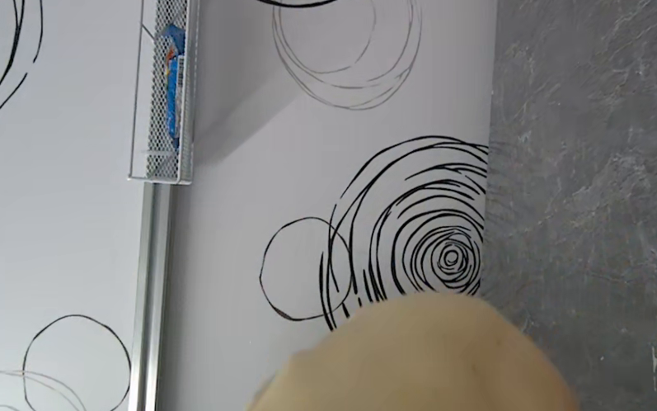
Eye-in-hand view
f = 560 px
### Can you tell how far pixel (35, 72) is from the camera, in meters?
0.692 meters

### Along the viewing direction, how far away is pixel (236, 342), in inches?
27.7 inches

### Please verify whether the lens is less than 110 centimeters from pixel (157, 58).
Yep

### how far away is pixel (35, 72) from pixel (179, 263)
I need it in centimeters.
26.2 centimeters

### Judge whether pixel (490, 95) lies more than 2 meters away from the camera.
Nope

